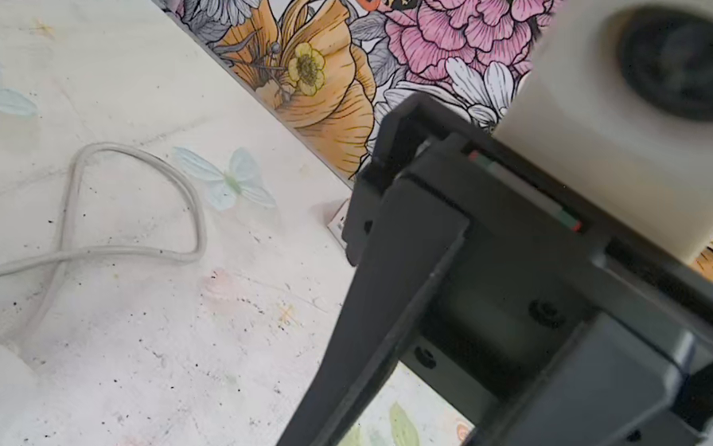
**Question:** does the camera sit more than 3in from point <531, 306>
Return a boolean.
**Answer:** true

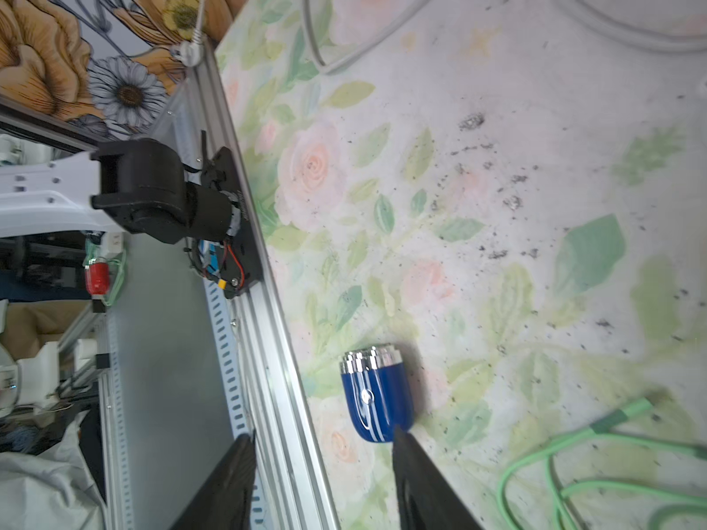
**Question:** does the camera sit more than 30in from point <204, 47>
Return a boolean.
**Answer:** false

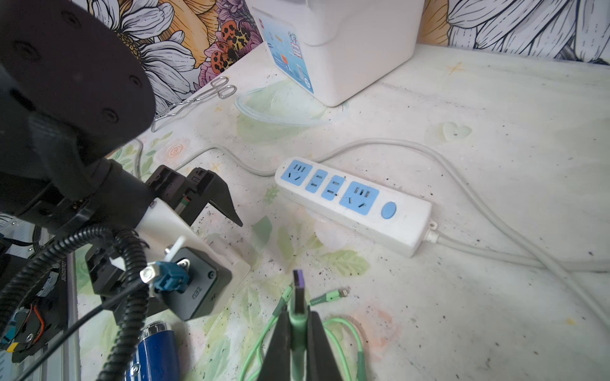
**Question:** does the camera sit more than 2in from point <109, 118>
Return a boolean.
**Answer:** true

